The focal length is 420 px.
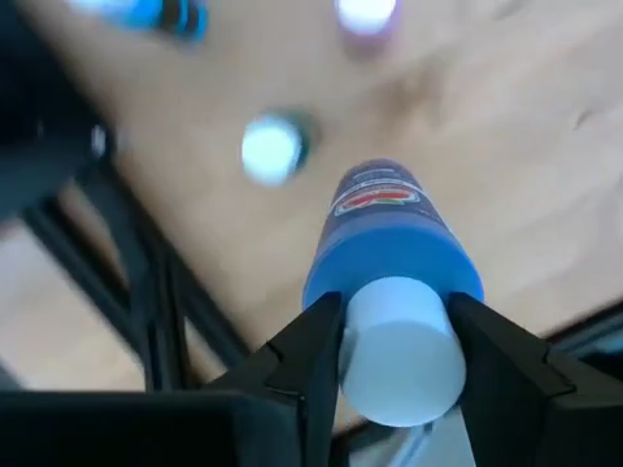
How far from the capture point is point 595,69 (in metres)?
0.260

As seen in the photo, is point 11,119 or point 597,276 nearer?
point 11,119

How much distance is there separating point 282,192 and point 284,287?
0.247 feet

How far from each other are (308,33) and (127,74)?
125mm

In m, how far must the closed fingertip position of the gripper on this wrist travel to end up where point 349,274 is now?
0.014

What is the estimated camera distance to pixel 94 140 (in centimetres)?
28.7

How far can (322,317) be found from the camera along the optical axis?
0.088 metres

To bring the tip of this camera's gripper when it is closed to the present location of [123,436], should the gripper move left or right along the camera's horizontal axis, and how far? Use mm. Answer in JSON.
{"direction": "left", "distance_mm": 37}

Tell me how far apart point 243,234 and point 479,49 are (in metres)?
0.209

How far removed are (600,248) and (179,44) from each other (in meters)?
0.334

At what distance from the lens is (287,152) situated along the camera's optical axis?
20.4cm

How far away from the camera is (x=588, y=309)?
1.024 ft

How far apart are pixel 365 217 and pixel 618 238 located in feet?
0.905

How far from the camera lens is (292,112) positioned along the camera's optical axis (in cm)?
29.2

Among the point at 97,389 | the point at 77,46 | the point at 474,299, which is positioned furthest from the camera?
the point at 97,389

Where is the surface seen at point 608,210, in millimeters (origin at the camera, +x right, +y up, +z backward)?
(218, 17, -287)

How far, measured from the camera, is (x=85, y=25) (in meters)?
0.290

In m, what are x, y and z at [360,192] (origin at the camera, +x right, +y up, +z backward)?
(0.017, 0.014, -0.148)

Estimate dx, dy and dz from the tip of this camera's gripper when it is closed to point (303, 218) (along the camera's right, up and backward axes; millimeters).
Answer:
(-26, 31, -207)

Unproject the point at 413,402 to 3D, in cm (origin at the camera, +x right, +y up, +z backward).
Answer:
(2.2, -3.6, -8.7)

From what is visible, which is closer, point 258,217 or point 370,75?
point 370,75

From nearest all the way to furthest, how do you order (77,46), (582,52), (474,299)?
1. (474,299)
2. (582,52)
3. (77,46)

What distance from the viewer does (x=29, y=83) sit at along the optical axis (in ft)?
0.913

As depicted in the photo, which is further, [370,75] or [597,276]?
[597,276]

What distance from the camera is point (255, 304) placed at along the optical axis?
0.340 meters

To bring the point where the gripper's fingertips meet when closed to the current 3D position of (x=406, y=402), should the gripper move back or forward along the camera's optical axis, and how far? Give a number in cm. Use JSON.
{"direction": "back", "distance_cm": 2.1}

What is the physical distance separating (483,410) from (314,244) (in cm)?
24.5
